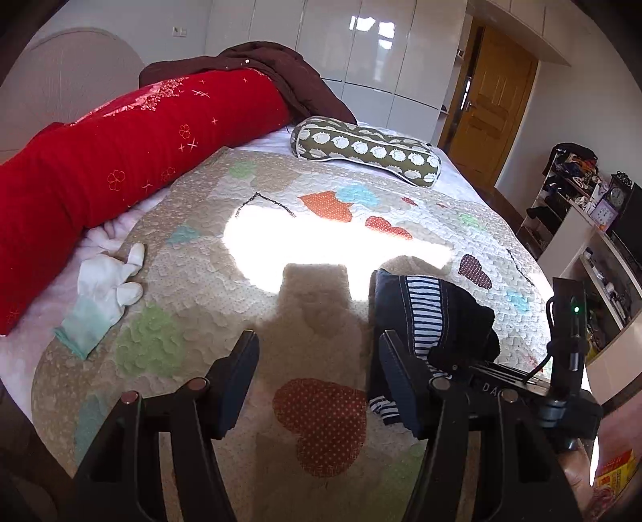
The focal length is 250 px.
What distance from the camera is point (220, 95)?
431 mm

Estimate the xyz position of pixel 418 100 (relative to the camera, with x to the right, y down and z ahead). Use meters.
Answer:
(0.823, -1.404, 1.560)

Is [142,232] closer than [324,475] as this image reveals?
No

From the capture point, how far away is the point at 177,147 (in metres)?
0.371

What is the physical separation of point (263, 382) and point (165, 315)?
130mm

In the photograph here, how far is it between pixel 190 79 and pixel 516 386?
753mm

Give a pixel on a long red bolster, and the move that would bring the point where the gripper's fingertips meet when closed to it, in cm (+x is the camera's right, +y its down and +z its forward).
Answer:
(120, 161), offset (-32.0, -21.0, 14.1)

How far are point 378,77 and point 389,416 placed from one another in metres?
2.130

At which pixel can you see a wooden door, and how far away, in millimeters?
[489, 109], 1781 millimeters

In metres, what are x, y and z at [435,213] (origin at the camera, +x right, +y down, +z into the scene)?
(0.267, -0.129, 0.509)

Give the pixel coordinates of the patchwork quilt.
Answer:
(192, 249)

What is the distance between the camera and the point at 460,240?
42.8 cm

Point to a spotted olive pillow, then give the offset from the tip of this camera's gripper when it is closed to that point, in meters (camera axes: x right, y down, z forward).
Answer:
(364, 151), offset (0.118, -0.339, 0.441)

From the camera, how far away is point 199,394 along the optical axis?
2.73 inches

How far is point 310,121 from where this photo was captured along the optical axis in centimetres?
58.0

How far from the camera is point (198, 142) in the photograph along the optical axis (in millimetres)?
417

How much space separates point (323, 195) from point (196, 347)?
360 millimetres

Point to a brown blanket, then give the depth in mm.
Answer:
(280, 68), 599 mm

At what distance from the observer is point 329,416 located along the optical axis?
0.624ft

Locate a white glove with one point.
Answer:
(104,297)

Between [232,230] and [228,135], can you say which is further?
[228,135]

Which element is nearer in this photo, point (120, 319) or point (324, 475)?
point (324, 475)

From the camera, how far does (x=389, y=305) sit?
23.4 centimetres
